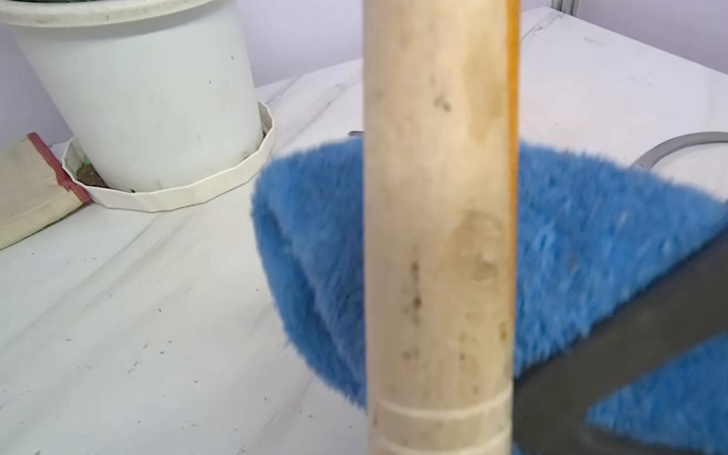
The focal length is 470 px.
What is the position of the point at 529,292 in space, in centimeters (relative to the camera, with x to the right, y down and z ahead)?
(2.9, 1.1, 7.8)

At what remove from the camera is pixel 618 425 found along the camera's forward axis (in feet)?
0.242

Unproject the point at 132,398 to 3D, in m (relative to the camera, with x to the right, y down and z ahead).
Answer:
(-0.122, 0.088, 0.277)

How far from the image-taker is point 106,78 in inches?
13.23

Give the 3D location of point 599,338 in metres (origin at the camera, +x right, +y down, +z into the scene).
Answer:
(0.039, 0.017, 0.071)

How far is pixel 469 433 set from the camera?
0.203ft

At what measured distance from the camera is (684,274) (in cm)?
6.6

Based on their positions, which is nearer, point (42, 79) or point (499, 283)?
point (499, 283)

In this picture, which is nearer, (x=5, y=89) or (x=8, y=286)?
(x=8, y=286)

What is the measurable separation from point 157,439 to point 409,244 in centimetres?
24.5

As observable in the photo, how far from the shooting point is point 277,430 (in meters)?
0.250

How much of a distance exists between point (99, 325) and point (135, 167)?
116mm

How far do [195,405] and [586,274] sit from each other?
0.246 meters

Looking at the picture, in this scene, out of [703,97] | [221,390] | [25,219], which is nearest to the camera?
[221,390]

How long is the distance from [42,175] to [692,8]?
0.747 m

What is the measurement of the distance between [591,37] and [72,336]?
0.648 metres

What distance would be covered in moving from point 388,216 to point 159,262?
328 millimetres

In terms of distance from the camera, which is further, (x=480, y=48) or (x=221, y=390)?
(x=221, y=390)

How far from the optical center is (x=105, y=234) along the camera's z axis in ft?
1.267

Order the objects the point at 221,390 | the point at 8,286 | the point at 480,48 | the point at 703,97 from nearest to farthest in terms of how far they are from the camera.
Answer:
the point at 480,48 → the point at 221,390 → the point at 8,286 → the point at 703,97

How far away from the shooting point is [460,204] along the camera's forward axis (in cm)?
5.9

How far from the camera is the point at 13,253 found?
381mm

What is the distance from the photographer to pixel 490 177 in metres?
0.060
